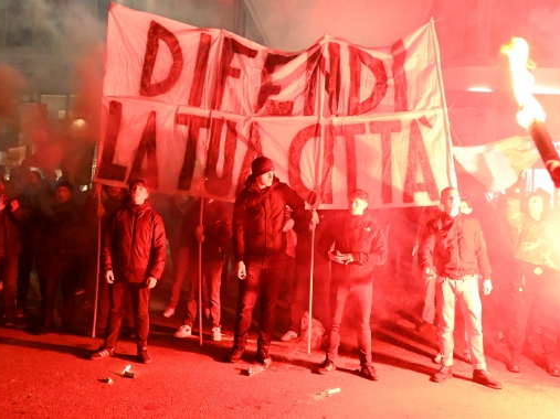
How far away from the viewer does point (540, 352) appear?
260 inches

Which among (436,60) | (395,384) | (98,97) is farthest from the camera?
(98,97)

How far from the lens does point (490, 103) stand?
15.3 m

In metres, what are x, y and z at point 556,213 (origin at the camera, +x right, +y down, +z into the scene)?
(4.07, 0.06, 8.05)

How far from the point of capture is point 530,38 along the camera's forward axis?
567 inches

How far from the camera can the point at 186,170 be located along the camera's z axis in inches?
259

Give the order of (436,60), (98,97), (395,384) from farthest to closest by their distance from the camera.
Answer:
(98,97)
(436,60)
(395,384)

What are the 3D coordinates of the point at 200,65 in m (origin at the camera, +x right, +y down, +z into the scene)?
(-0.99, -1.79, 6.72)

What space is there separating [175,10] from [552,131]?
10782 millimetres

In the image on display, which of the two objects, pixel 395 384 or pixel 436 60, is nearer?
pixel 395 384

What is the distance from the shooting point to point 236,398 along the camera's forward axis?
472cm

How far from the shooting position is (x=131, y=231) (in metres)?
5.67

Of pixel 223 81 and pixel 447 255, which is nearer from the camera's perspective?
pixel 447 255

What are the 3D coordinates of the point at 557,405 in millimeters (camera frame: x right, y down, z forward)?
(2526, 1787, 4982)

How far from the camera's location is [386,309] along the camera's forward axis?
27.4ft

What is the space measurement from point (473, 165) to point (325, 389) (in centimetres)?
400

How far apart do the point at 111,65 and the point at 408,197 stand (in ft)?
12.7

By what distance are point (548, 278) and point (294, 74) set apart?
386 cm

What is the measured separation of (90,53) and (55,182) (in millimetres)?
4175

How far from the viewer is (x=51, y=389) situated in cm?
469

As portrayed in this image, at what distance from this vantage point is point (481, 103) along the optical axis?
1538cm

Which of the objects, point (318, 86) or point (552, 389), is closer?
point (552, 389)

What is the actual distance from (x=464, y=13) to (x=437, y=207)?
11253 millimetres
